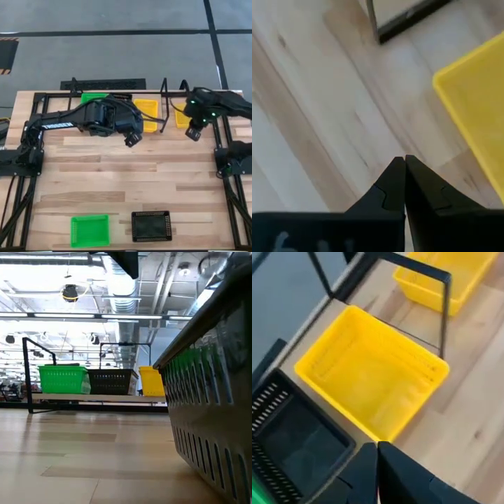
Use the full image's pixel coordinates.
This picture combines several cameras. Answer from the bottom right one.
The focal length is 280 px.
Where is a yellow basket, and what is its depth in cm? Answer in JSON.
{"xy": [371, 382], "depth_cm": 38.8}
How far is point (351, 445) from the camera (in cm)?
30.8
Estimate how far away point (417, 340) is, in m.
0.438
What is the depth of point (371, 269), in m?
0.503
